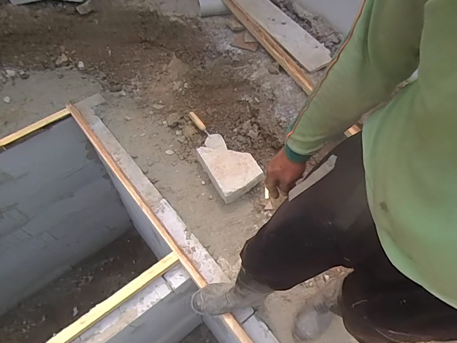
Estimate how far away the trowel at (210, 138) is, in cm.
149.3
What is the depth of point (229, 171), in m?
1.32
